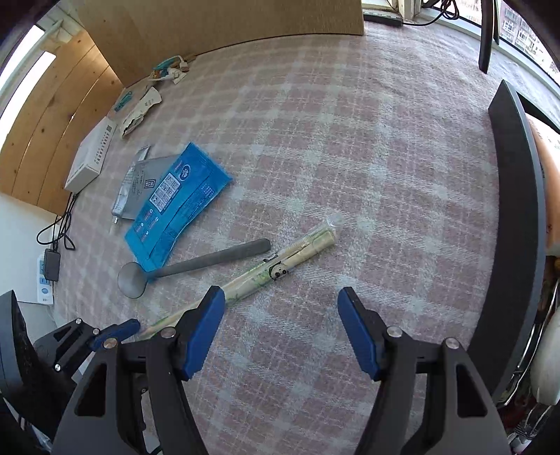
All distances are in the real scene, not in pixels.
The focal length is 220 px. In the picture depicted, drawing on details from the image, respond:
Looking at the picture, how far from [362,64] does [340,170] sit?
0.136 metres

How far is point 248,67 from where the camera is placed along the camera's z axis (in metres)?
0.203

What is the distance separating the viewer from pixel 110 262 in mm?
201

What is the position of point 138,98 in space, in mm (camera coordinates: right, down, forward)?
(-277, -261, 289)

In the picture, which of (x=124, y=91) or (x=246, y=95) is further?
(x=124, y=91)

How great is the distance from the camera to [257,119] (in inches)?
6.89

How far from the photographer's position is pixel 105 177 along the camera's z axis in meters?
0.251

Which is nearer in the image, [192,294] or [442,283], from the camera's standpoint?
[442,283]

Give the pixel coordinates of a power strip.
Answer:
(45, 283)

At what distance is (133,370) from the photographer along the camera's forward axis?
5.8cm

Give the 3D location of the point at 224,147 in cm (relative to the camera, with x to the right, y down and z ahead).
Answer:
(-5.1, -7.7, 17.8)

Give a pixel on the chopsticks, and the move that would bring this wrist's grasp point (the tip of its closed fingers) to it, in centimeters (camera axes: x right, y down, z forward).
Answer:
(273,270), offset (-0.6, -1.2, 1.1)

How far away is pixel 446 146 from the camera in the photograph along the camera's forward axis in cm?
12.1

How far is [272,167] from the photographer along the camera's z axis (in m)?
0.159

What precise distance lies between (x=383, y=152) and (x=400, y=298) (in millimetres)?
102

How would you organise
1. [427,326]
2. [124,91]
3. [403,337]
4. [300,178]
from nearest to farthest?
[403,337] < [427,326] < [300,178] < [124,91]

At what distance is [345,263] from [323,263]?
0.047ft

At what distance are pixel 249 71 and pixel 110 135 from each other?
29.3cm

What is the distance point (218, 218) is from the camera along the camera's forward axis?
0.535 ft
